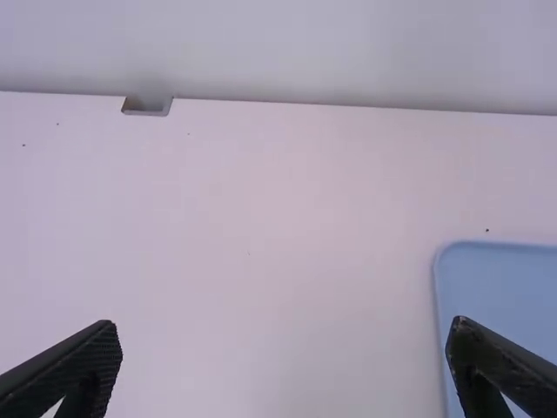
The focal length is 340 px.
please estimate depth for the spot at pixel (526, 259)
337 millimetres
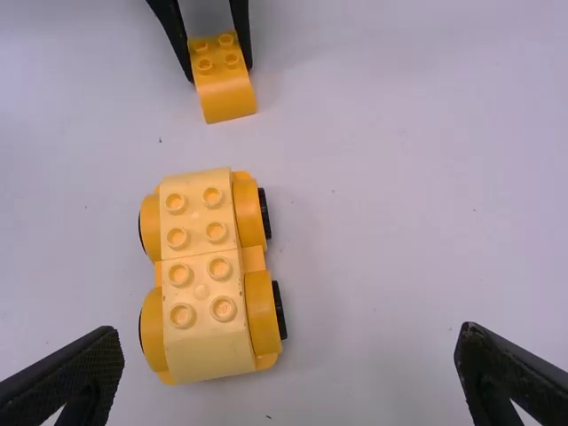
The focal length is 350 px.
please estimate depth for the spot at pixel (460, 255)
179 millimetres
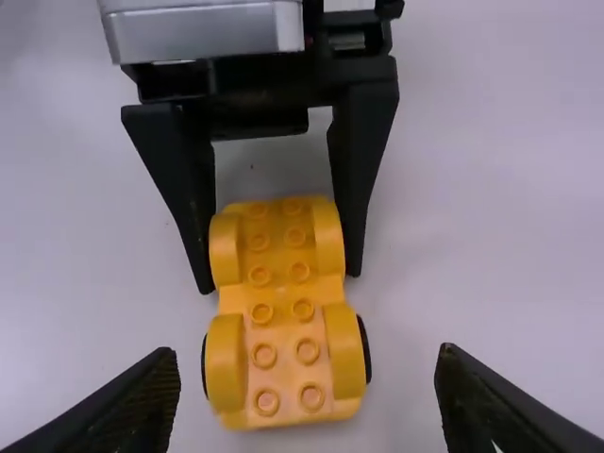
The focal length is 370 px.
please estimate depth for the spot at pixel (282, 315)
142 millimetres
